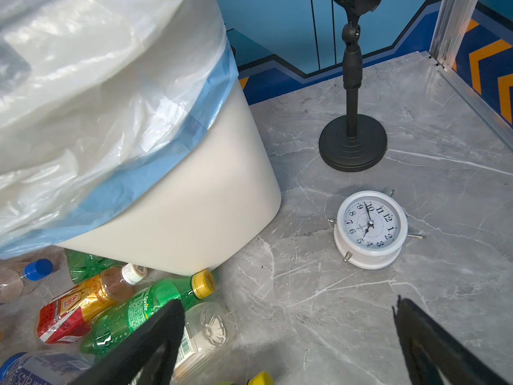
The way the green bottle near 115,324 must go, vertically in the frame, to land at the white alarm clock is up.
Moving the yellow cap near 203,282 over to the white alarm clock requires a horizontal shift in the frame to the right.
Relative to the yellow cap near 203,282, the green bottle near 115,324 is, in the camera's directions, 0.10 m left, 0.04 m down and 0.01 m back.
